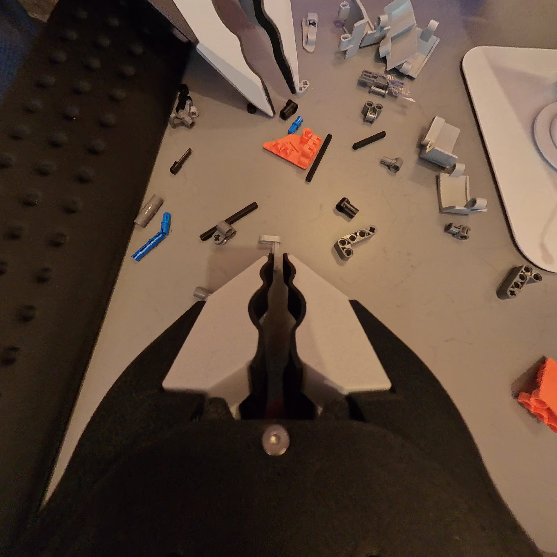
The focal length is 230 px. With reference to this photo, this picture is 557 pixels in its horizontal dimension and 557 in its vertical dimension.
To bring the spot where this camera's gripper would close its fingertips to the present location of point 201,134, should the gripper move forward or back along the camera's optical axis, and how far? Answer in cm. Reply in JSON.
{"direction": "forward", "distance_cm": 3.1}

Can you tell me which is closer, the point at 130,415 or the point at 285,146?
the point at 130,415

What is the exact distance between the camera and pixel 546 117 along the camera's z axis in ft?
0.67

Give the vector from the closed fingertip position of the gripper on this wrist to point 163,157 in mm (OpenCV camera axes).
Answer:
(-87, -76, 24)

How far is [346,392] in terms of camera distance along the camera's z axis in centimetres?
6.3

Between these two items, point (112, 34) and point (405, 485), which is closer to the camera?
point (405, 485)

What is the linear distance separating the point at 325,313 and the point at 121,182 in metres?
0.16

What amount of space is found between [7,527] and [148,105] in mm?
251

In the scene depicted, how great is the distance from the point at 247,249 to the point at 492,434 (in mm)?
196

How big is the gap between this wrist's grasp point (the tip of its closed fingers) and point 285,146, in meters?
0.09

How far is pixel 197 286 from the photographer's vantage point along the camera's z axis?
0.510 feet

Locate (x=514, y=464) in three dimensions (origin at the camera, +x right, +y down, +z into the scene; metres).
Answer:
(0.144, 0.113, 0.142)

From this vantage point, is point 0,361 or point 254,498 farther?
point 0,361

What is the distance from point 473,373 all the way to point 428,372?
126 mm

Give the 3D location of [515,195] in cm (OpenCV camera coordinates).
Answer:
(19.0, -6.7, 18.8)

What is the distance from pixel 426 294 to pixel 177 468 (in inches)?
6.91

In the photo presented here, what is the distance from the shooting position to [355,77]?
210mm

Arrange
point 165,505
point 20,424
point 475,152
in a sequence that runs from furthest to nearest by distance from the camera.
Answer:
point 475,152, point 20,424, point 165,505

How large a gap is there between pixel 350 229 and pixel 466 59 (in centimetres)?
21.6

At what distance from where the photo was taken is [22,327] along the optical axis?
0.12 metres

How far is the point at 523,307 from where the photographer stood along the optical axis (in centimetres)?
16.8

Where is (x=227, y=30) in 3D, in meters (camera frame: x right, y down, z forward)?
(-0.032, -0.157, 0.148)

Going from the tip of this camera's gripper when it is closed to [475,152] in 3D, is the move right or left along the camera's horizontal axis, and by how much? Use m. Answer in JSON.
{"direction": "right", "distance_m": 0.168}

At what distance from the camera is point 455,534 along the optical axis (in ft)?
0.12

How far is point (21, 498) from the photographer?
113 millimetres

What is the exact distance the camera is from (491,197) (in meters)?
0.19

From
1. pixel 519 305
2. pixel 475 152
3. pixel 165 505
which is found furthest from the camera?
pixel 475 152
